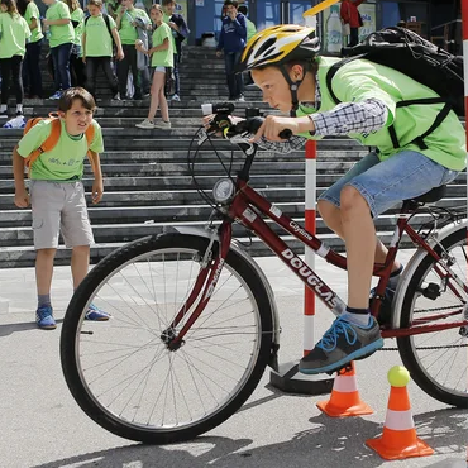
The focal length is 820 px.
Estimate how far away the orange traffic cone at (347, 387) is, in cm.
385.5
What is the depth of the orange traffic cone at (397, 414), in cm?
332.0
